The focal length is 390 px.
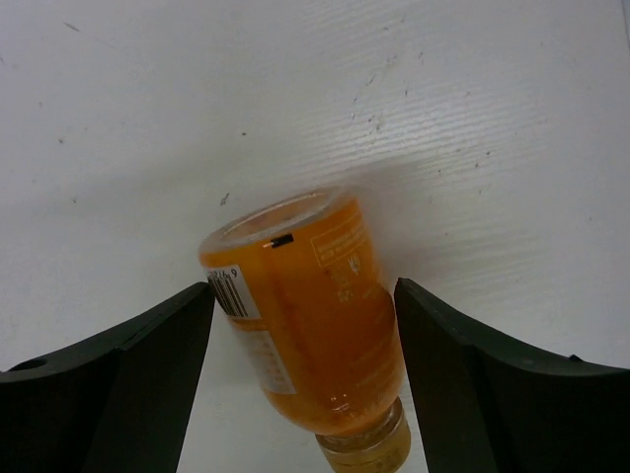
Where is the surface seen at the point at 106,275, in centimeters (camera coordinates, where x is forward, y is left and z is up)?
(21.7, 11.7, -2.1)

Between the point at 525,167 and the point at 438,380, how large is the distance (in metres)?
0.121

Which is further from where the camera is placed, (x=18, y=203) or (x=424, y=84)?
(x=18, y=203)

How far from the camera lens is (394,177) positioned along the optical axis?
184 mm

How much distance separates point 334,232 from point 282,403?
0.064 metres

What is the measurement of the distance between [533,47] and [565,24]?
1.5cm

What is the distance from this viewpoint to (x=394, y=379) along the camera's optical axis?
142 mm

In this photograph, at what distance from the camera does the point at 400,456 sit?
0.490 feet

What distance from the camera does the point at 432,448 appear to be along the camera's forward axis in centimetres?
10.4

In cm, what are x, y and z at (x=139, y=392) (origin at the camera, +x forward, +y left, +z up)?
(9.0, 4.1, -3.6)

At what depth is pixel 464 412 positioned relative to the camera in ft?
0.261

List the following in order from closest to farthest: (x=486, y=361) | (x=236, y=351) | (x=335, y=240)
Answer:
(x=486, y=361) < (x=335, y=240) < (x=236, y=351)

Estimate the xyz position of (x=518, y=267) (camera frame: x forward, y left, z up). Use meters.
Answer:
(0.181, -0.095, -0.014)

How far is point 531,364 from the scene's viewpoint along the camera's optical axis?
0.223ft

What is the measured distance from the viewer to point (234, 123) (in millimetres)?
193

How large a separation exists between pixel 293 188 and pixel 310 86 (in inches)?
1.91

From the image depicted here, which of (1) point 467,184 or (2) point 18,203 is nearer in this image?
(1) point 467,184

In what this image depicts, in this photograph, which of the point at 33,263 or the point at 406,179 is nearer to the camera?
the point at 406,179

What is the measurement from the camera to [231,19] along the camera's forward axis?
0.612ft

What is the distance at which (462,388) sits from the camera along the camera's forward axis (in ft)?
0.263

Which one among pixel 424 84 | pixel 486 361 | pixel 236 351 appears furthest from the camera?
pixel 236 351

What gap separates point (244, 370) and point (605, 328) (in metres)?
0.179

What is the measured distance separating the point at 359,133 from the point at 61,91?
0.160m
